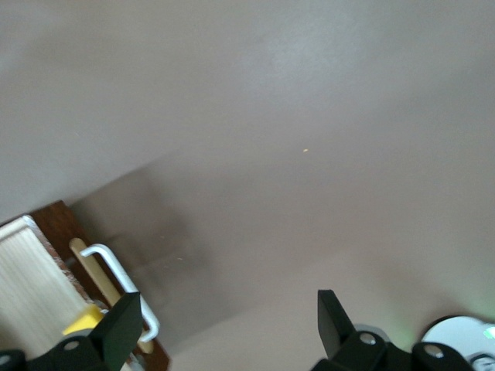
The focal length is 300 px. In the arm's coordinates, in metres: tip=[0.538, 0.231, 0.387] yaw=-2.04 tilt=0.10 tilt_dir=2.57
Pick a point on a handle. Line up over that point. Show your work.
Handle: at (100, 249)
Going straight down, the gripper lands at: (243, 173)
Error right in the image ≈ -0.199 m
Error up in the image ≈ -0.079 m
Image right, in the arm's axes = (cos(yaw), sin(yaw)) = (cos(-2.04), sin(-2.04)) = (-0.452, -0.892)
Image up, in the arm's axes = (-sin(yaw), cos(yaw)) = (0.892, -0.452)
Move = error right · image right + error up · image up = -0.199 · (-0.452, -0.892) + (-0.079) · (0.892, -0.452) = (0.019, 0.213) m
Goal = tip + move = (0.538, 0.231) + (0.019, 0.213) = (0.557, 0.444) m
Length of the move = √(0.019² + 0.213²) = 0.214 m
Lined up before moving (within 0.02 m)? 0.214 ≥ 0.02, so no
